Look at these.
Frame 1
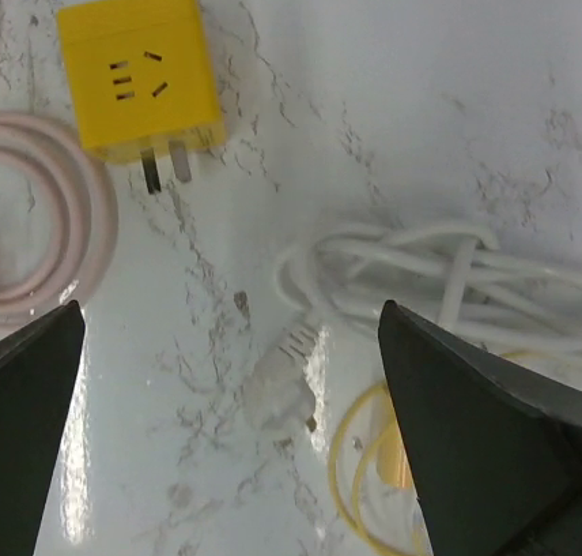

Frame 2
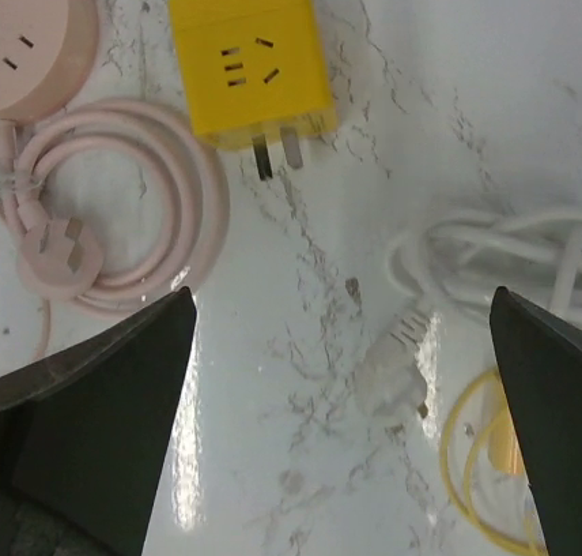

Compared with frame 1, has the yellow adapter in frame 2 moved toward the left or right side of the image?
right
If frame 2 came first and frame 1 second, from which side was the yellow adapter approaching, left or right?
right
